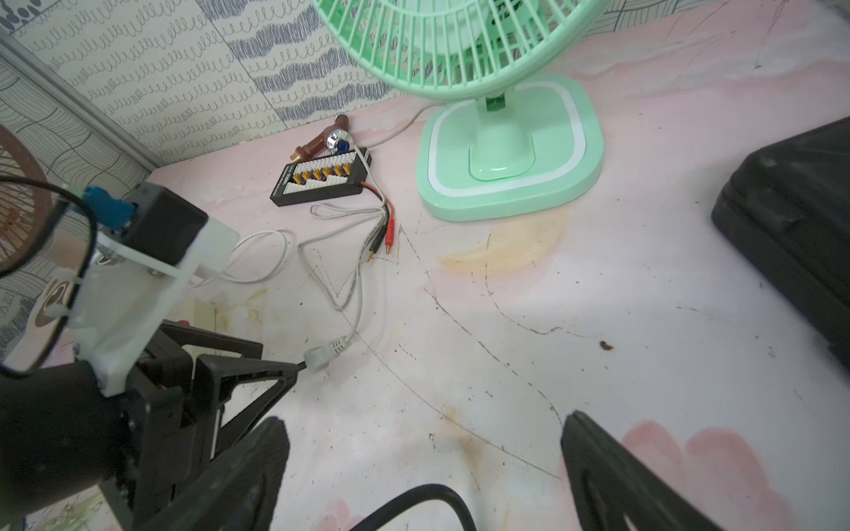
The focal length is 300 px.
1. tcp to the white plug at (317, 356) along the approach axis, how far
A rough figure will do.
15 centimetres
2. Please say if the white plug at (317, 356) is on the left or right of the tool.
left
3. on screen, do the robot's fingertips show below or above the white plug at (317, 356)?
below
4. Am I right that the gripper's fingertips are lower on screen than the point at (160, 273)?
yes
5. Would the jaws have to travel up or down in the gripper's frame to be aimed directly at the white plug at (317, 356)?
down
